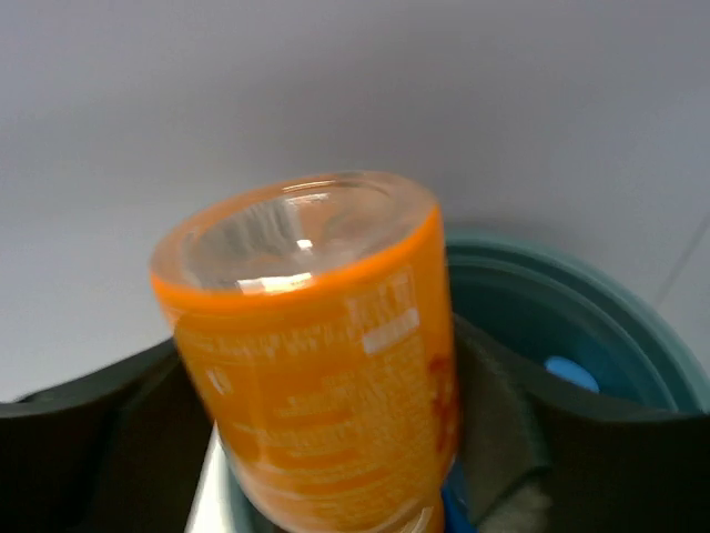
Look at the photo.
- How far does the spot at pixel (544, 379) lie from the point of view of this shot? In m, please. Return JSON.
- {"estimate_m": 0.088}
- Please tell me the depth of the spot at pixel (578, 223) as seen from the camera. In m, please. Return JSON.
- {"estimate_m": 0.298}
- What's the distance from my viewpoint to the spot at pixel (429, 72)? In m, please. Return JSON.
- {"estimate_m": 0.211}
- What depth would a depth sensor at the camera report for the spot at pixel (3, 380)? In m, please. Return JSON.
- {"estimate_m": 0.399}
- Judging by depth only, is the spot at pixel (649, 344) nearer to the viewer than the spot at pixel (486, 157)? Return JSON.
- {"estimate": true}
